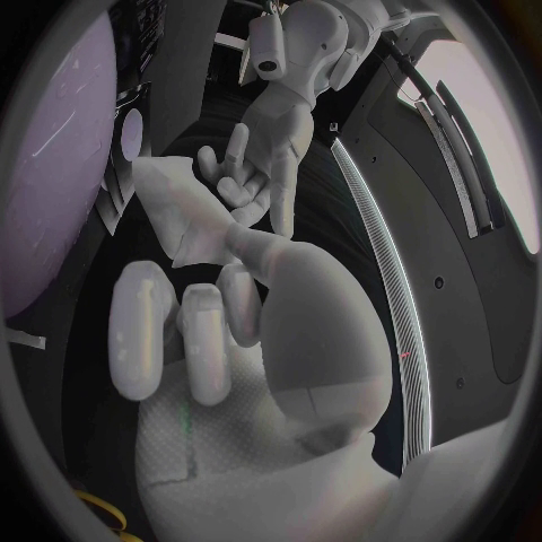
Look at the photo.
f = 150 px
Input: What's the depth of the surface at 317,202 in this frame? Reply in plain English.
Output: The range from the camera to the surface at 317,202 is 46.4 inches.
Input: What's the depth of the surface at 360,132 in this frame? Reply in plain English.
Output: The range from the camera to the surface at 360,132 is 67.9 inches.
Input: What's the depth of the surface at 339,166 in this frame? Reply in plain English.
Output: The range from the camera to the surface at 339,166 is 80.4 inches.
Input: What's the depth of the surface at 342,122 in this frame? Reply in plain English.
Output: The range from the camera to the surface at 342,122 is 82.4 inches.
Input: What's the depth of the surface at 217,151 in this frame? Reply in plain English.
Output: The range from the camera to the surface at 217,151 is 35.3 inches.
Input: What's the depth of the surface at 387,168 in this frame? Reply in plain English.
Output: The range from the camera to the surface at 387,168 is 51.5 inches.
